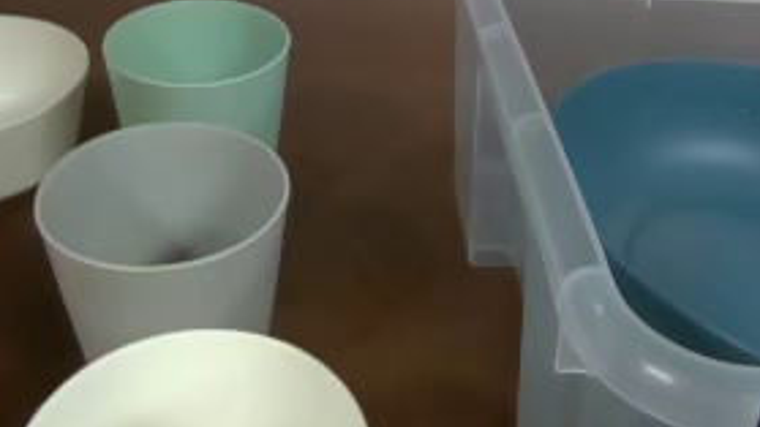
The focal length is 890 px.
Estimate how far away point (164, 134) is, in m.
0.30
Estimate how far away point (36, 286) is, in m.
0.35
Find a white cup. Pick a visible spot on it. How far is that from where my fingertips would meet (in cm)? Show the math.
Where the fingertips would meet: pixel (341, 412), depth ≈ 9.5 cm
White cup: pixel (162, 197), depth ≈ 31.2 cm
Ahead = object depth − fingertip depth = 31.2 − 9.5 = 21.7 cm
Right of the fingertips ≈ -6.5 cm
Down from the fingertips ≈ 0.1 cm
Distance = √(ahead² + right² + down²) = √(21.7² + (-6.5)² + 0.1²) = 22.7 cm
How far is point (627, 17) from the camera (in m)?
0.40
